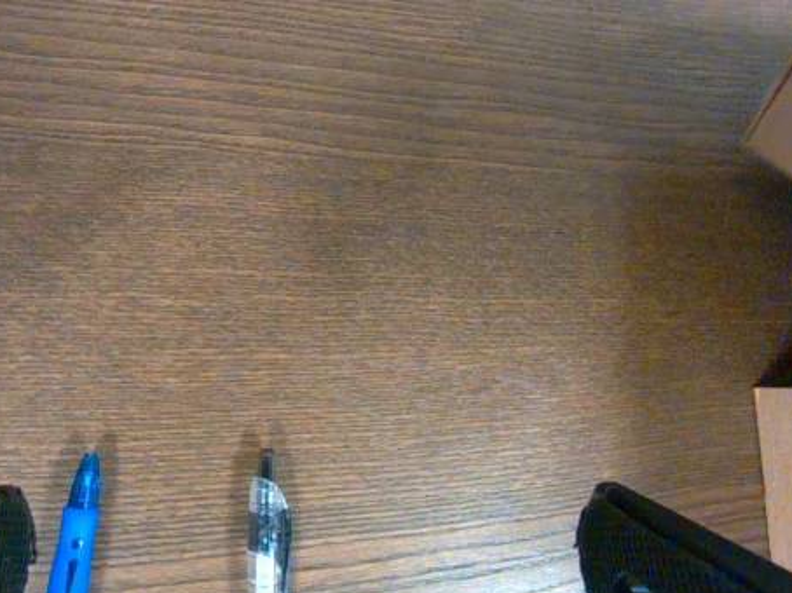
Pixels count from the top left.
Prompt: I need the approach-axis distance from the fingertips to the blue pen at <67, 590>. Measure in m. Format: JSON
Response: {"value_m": 0.046}

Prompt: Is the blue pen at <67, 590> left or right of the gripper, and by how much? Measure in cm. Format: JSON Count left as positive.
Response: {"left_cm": 7.5}

